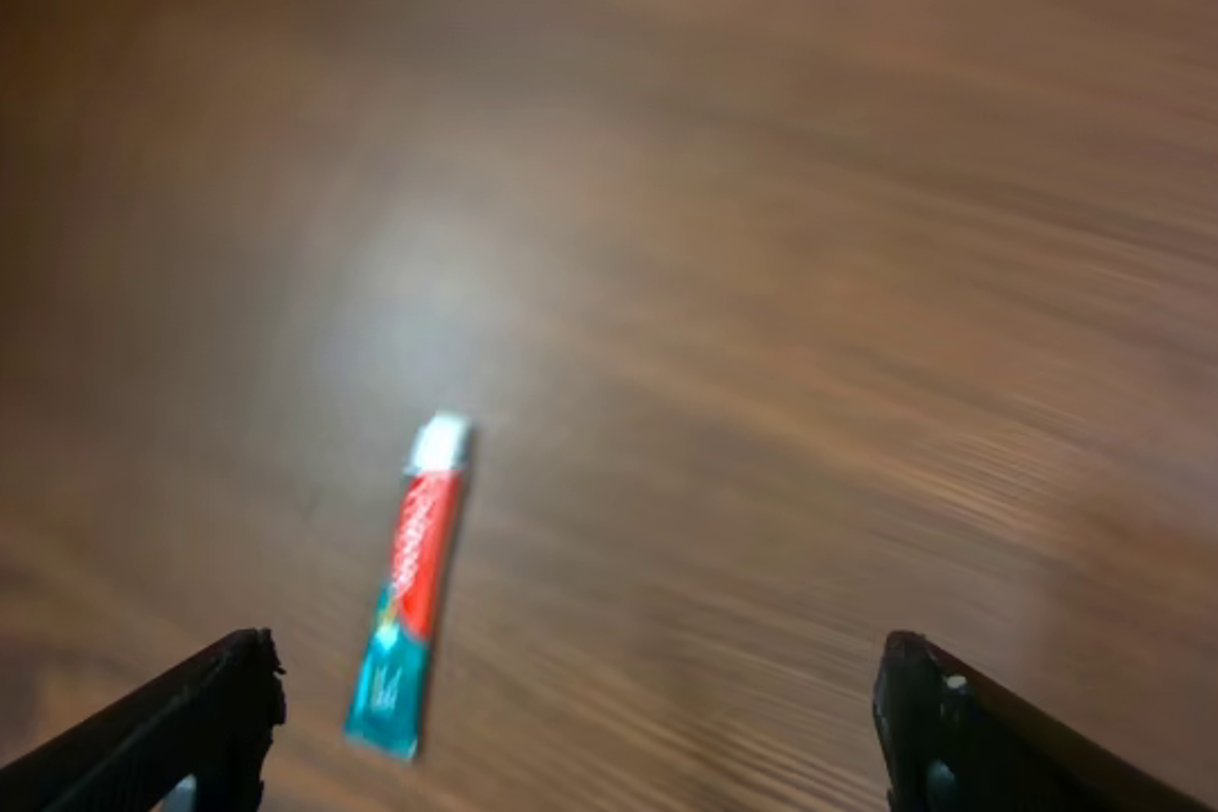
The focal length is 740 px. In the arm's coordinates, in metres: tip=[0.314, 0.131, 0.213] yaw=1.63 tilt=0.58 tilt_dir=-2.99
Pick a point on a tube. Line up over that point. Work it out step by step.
Tube: pixel (411, 592)
Spot straight below the gripper: (607, 549)
Gap right in the image ≈ -0.086 m
Gap up in the image ≈ -0.019 m
Image right, in the arm's axes = (cos(yaw), sin(yaw)) = (cos(1.63), sin(1.63)) = (-0.059, 0.998)
Image up, in the arm's axes = (-sin(yaw), cos(yaw)) = (-0.998, -0.059)
Move = gap right × image right + gap up × image up = -0.086 × (-0.059, 0.998) + (-0.019) × (-0.998, -0.059) = (0.024, -0.085) m
Goal = tip + move = (0.314, 0.131) + (0.024, -0.085) = (0.338, 0.046) m
Distance to move = √(0.024² + (-0.085)²) = 0.088 m
Lined up before the move (within 0.02 m)? 0.088 ≥ 0.02, so no
